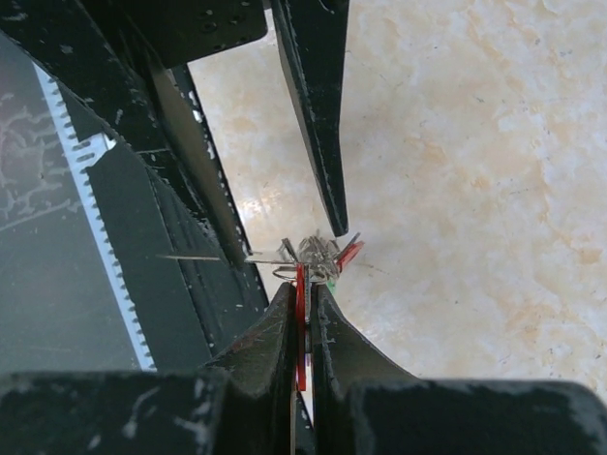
From the viewpoint of this shot, is the surface at (98, 275) under 190 millimeters away? Answer: Nope
What's the distance from my viewpoint to the surface at (297, 133)? Answer: Estimated at 369 millimeters.
Estimate the true distance between the surface at (156, 207) and the surface at (471, 188). Answer: Around 277 millimeters, point to point.
From the camera, how far is the surface at (156, 207)? Answer: The surface at (156, 207) sits about 375 millimeters away.
Distance of the surface at (98, 275) relative to the surface at (586, 280)? Answer: About 432 millimeters, straight-line.
distance camera the surface at (353, 28) Answer: It's 362 millimeters away.
